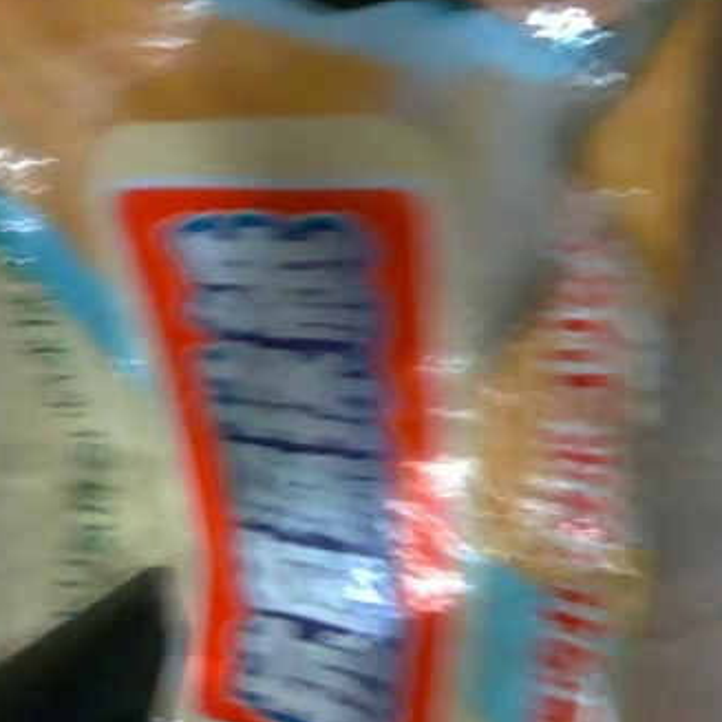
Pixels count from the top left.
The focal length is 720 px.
Query: Which direction along each gripper axis, and how far, to get the fingertips on the snack bag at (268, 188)?
A) left 22 mm, up 52 mm, forward 12 mm
B) right 22 mm, down 52 mm, forward 12 mm
C) right 22 mm, up 52 mm, forward 12 mm
D) left 22 mm, down 52 mm, forward 12 mm
Result: A
